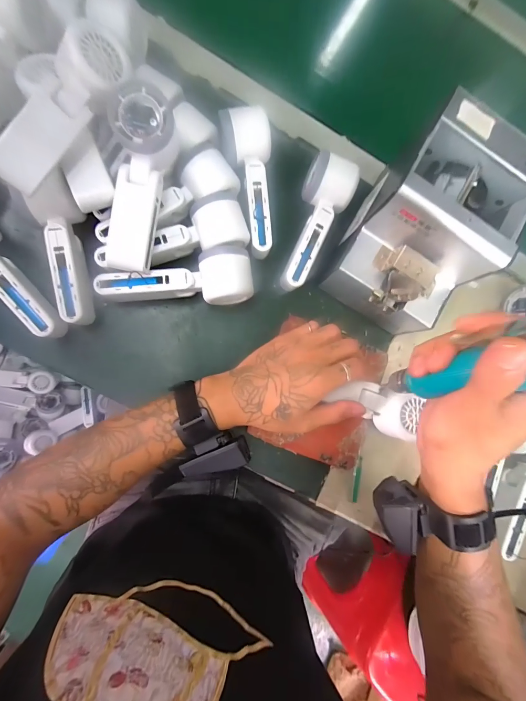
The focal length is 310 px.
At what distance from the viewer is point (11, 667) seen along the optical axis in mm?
191

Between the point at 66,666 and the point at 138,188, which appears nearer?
the point at 66,666

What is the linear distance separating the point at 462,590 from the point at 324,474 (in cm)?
16.0

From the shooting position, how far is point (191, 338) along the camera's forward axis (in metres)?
0.37

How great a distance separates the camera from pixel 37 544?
260 millimetres

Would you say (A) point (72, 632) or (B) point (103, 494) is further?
(B) point (103, 494)

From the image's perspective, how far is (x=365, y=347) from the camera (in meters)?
0.36

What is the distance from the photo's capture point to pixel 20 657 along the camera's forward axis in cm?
19.7

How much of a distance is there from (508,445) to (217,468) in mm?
245

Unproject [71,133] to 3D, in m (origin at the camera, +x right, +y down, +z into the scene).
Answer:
(-0.178, -0.202, 0.286)

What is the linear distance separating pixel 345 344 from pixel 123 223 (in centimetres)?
25.1

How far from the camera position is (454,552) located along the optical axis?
25.8 centimetres

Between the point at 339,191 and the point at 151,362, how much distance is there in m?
0.30

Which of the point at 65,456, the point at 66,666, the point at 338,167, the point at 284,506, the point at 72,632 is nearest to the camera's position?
the point at 66,666

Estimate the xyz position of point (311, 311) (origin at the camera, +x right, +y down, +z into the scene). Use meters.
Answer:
(0.063, -0.050, 0.400)

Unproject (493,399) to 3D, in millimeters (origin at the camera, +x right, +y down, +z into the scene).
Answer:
(142, 30, 189)

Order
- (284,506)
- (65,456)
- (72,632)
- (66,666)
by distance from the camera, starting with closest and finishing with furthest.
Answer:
1. (66,666)
2. (72,632)
3. (65,456)
4. (284,506)

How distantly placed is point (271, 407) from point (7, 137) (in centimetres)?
32.2

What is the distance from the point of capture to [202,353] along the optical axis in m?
0.38

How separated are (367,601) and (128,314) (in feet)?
2.66

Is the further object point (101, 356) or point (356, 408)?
point (101, 356)

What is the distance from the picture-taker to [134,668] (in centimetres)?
20.0

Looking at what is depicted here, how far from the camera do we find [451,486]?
238 millimetres
